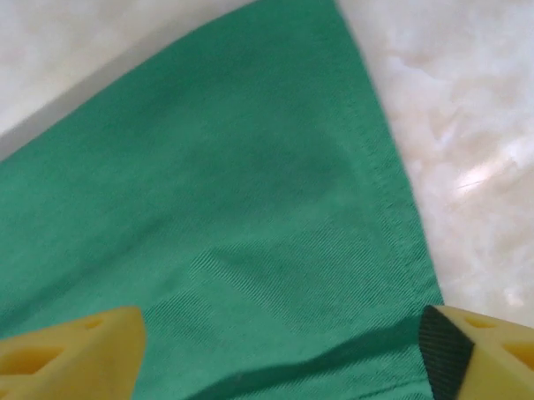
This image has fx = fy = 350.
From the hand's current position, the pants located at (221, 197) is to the left.
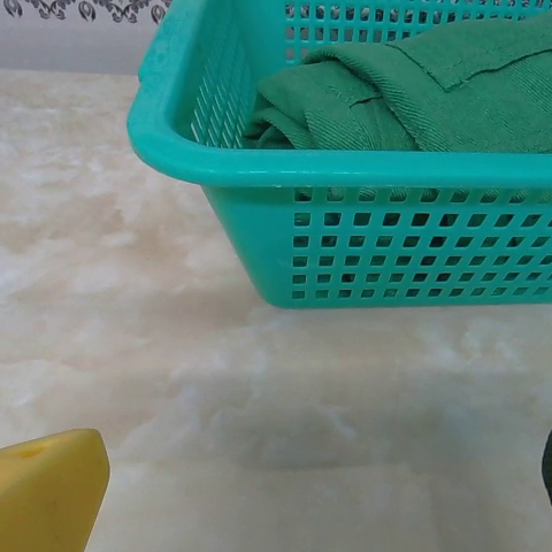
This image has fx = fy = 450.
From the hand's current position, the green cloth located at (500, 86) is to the right.
